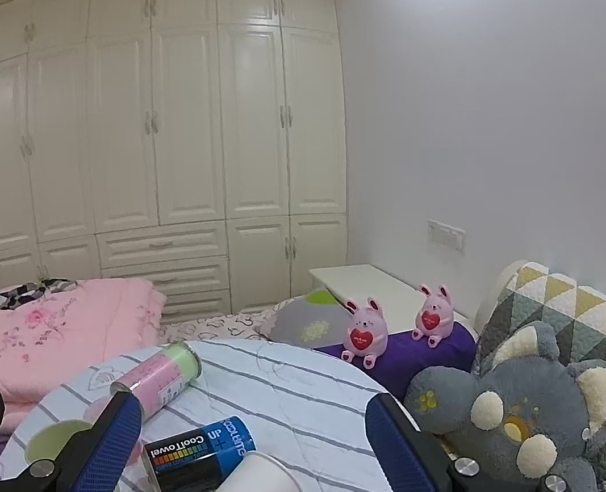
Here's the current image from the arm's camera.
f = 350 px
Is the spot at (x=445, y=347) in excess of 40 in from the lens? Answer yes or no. No
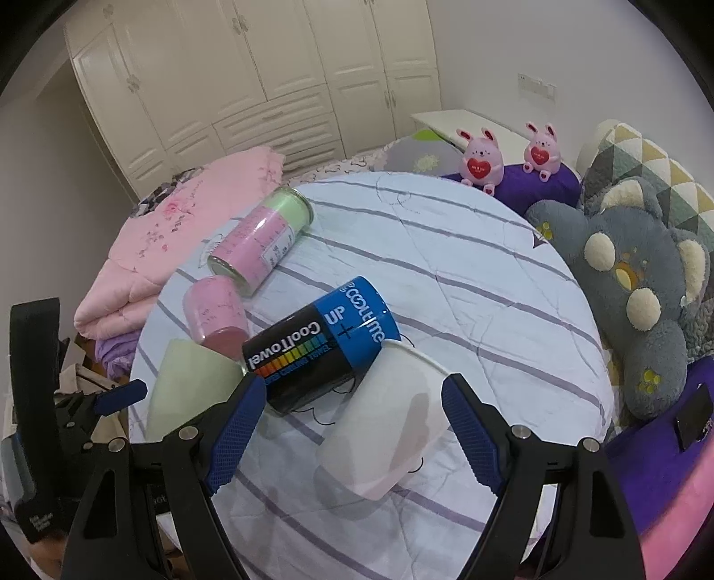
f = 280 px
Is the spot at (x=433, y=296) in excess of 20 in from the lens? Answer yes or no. No
